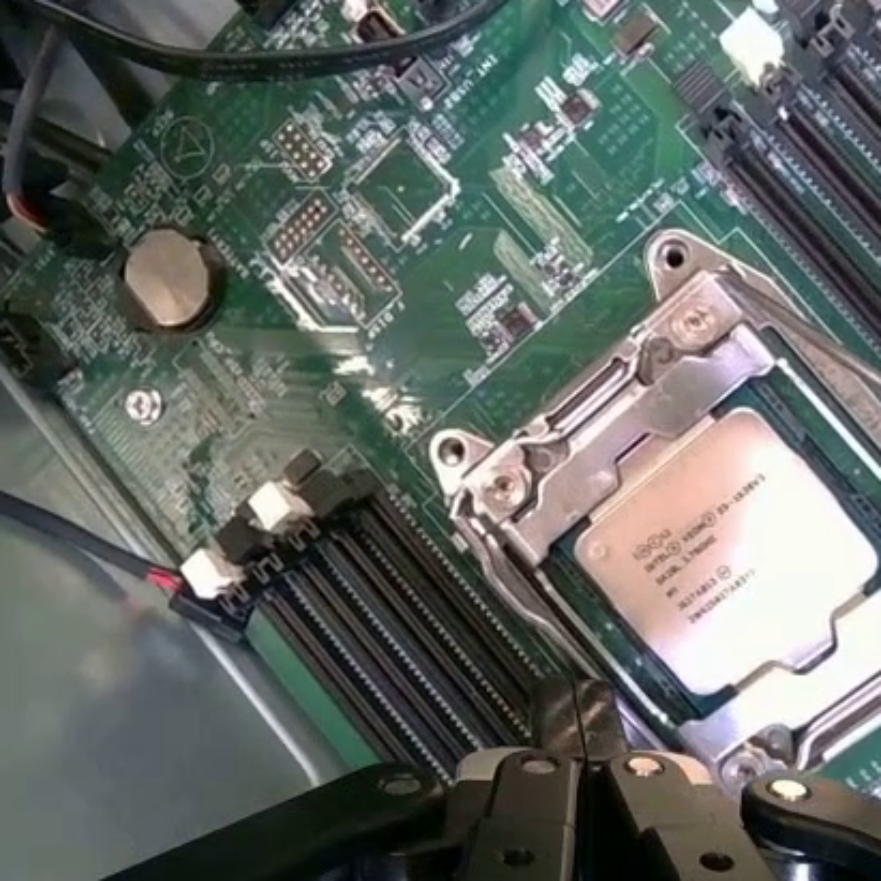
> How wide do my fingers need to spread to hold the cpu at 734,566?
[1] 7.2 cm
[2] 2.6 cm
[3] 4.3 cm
[3]
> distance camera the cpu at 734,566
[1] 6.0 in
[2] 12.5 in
[1]
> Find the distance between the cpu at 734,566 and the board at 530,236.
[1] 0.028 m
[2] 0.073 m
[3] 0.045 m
[2]
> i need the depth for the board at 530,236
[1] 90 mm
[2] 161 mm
[2]
